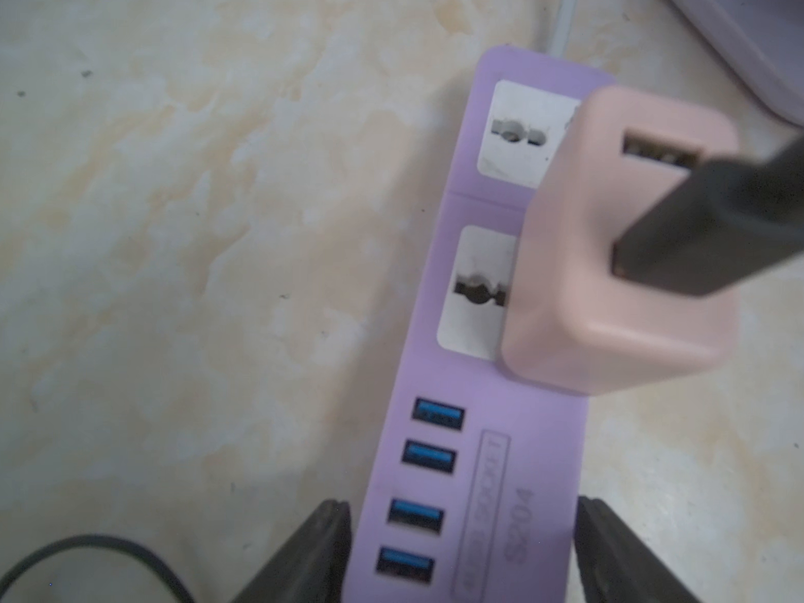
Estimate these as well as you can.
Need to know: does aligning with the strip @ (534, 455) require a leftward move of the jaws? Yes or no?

No.

